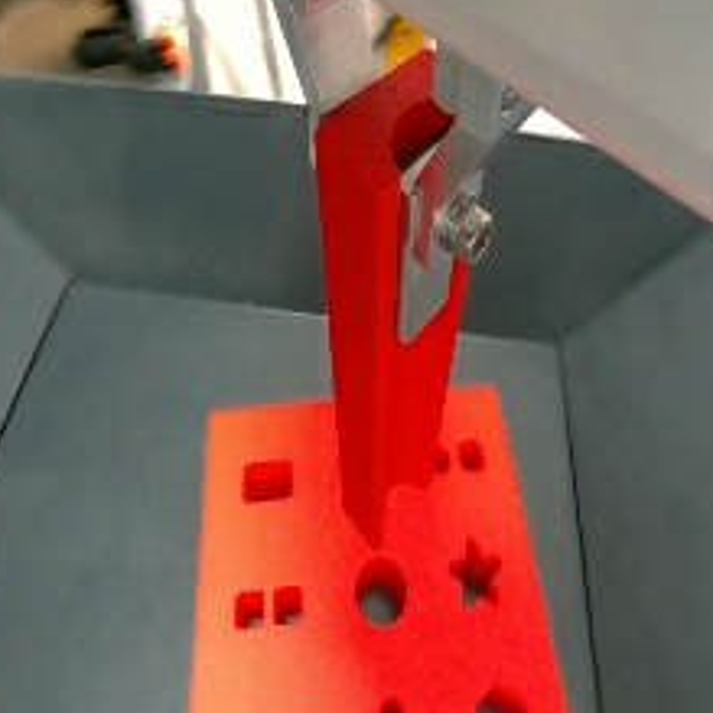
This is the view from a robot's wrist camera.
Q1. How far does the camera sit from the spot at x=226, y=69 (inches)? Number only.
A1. 20

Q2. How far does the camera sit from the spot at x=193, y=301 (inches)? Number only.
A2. 20

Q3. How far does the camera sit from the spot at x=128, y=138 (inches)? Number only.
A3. 17

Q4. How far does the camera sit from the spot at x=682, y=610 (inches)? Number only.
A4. 13

